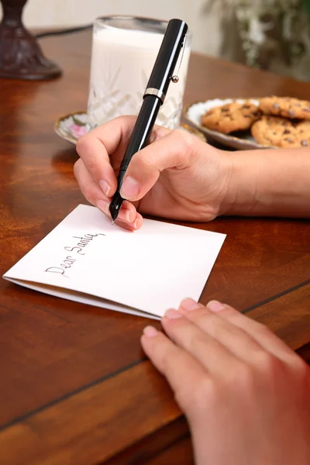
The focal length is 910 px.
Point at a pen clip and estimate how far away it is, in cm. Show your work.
Pixel: (175, 76)
Endpoints: (174, 83), (185, 36)
Apparent span = √((185 - 174)² + (83 - 36)²) = 48 px
True span ≈ 3.7 cm
Distance = focal length × true span / apparent span = 910 × 3.7 / 48 = 70.1 cm
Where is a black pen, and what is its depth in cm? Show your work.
Pixel: (153, 100)
Endpoints: (112, 221), (180, 21)
Apparent span = √((180 - 112)² + (221 - 21)²) = 211 px
True span ≈ 15.9 cm
Distance = focal length × true span / apparent span = 910 × 15.9 / 211 = 68.6 cm
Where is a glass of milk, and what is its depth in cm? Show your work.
Pixel: (130, 70)
Endpoints: (125, 16), (134, 114)
Apparent span = √((134 - 125)² + (114 - 16)²) = 98 px
True span ≈ 8.2 cm
Distance = focal length × true span / apparent span = 910 × 8.2 / 98 = 76.1 cm
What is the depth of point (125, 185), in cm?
63.9
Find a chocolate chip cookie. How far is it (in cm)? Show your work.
Pixel: (231, 117)
Endpoints: (201, 122), (260, 111)
Apparent span = √((260 - 201)² + (122 - 111)²) = 60 px
True span ≈ 5.3 cm
Distance = focal length × true span / apparent span = 910 × 5.3 / 60 = 80.4 cm
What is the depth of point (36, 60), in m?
0.996
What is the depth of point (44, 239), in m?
0.622
